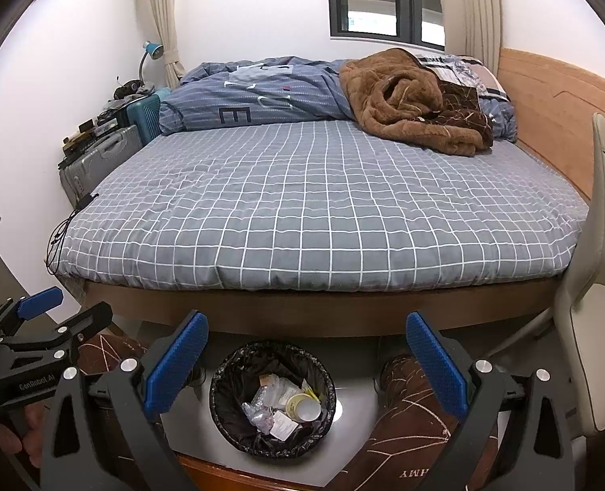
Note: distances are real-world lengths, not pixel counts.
<question>The point at (310, 191) is how far from the point at (120, 301)?</question>
<answer>59.9 cm</answer>
<question>The point at (407, 202) is how far from the point at (323, 334)?</question>
<answer>35.3 cm</answer>
<question>The point at (243, 121) is how far from the point at (155, 63)?</question>
<answer>93.8 cm</answer>
<question>Camera-to-point at (243, 121) range?</question>
<answer>102.6 cm</answer>
<question>Let me know the depth of the point at (120, 301).</question>
<answer>54.2 cm</answer>
<question>Depth comparison between the point at (323, 334) and the point at (189, 74): which is farther?</question>
<answer>The point at (189, 74)</answer>
